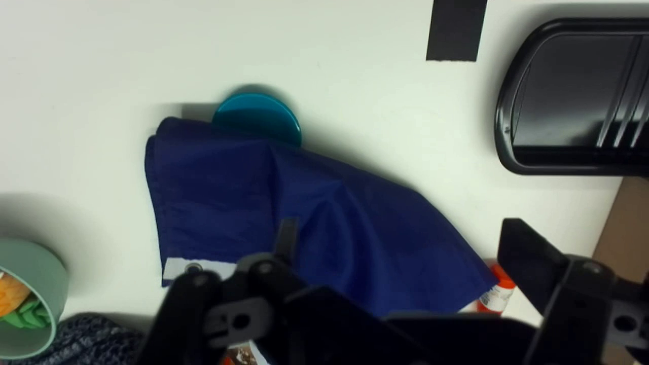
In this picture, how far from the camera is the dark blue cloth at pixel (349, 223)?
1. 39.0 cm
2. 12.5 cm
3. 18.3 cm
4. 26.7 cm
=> 1
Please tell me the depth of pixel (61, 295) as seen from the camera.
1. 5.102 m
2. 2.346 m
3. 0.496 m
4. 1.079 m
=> 3
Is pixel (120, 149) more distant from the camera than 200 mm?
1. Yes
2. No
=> 1
